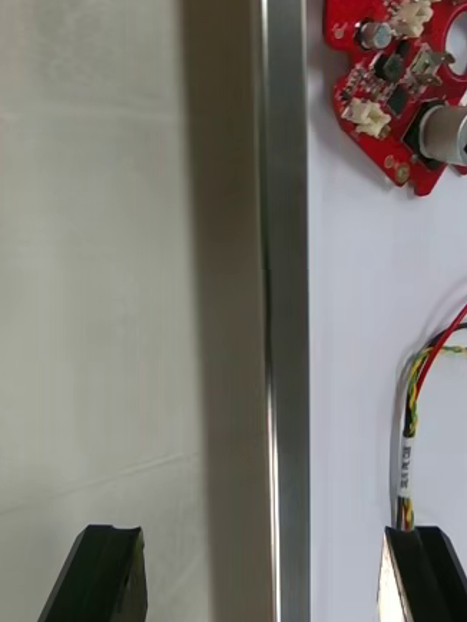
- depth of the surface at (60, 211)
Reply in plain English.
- The distance between the lens and the surface at (60, 211) is 13.5 centimeters.
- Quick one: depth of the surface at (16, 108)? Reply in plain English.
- The distance between the camera and the surface at (16, 108) comes out to 12.4 centimeters.
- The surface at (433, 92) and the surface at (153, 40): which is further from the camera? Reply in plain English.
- Of the surface at (433, 92) and the surface at (153, 40), the camera is farther from the surface at (433, 92).
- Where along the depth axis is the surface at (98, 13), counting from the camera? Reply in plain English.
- The depth at the surface at (98, 13) is 12.5 centimeters.
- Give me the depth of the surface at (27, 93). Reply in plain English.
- The camera sees the surface at (27, 93) at a depth of 12.4 centimeters.
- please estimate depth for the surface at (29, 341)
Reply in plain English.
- From the viewpoint of this photo, the surface at (29, 341) is 14.1 centimeters away.
